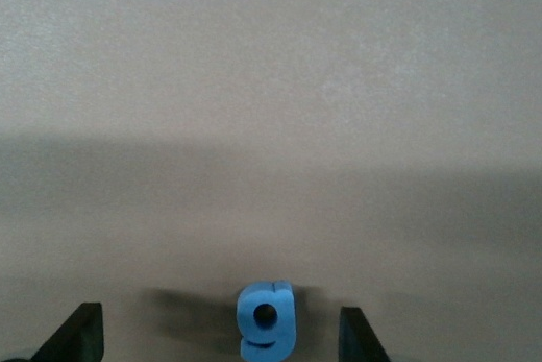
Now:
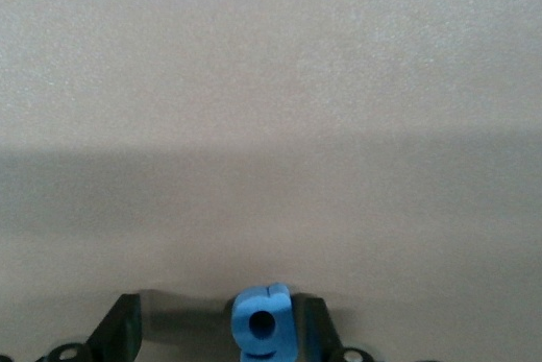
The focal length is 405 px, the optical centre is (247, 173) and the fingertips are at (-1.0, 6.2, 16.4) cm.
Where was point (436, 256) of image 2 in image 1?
[427, 270]
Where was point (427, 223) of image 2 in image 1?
[424, 241]
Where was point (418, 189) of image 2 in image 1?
[418, 209]
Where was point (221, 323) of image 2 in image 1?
[221, 309]
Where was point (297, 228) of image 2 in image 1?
[301, 228]
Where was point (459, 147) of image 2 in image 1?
[459, 176]
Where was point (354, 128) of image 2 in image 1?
[365, 147]
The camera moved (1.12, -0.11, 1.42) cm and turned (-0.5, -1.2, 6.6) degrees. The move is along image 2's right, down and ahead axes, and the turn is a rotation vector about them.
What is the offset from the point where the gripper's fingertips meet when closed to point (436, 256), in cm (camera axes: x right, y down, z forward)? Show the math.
In image 1: (427, 270)
Lens distortion: small
With the camera's turn undone = (427, 270) rotated by (0.5, 1.2, -6.6) degrees = (447, 245)
Parallax in x = 447 - 436 = 11 px
Pixels from centre = 447 - 247 = 200 px
Depth = (focal length · move right - pixels from centre · move ahead) / parallax = (405 · 1.12 - 200 · 1.42) / 11 = (453.6 - 284) / 11 = 169.6 / 11 = 15.4 cm
Right of the camera = (x - centre x) · depth / focal length = (436 - 247) · 15.4 / 405 = 7.2 cm
Down from the camera = (y - centre y) · depth / focal length = (256 - 173) · 15.4 / 405 = 3.2 cm
Offset = (right, down, depth) - fingertips = (7.2, 3.2, 15.4) - (-1.0, 6.2, 16.4) = (8.2, -3.0, -1.0) cm
If I closed now, would that point be between the fingertips? no
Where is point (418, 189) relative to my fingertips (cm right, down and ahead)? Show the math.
In image 1: (418, 209)
Lens distortion: small
With the camera's turn undone = (418, 209) rotated by (0.5, 1.2, -6.6) degrees = (431, 185)
Parallax in x = 431 - 418 = 13 px
Pixels from centre = 431 - 247 = 184 px
Depth = (focal length · move right - pixels from centre · move ahead) / parallax = (405 · 1.12 - 184 · 1.42) / 13 = (453.6 - 261.28) / 13 = 192.32 / 13 = 14.8 cm
Right of the camera = (x - centre x) · depth / focal length = (418 - 247) · 14.8 / 405 = 6.2 cm
Down from the camera = (y - centre y) · depth / focal length = (189 - 173) · 14.8 / 405 = 0.6 cm
Offset = (right, down, depth) - fingertips = (6.2, 0.6, 14.8) - (-1.0, 6.2, 16.4) = (7.2, -5.6, -1.6) cm
If I closed now, would that point be between the fingertips? no
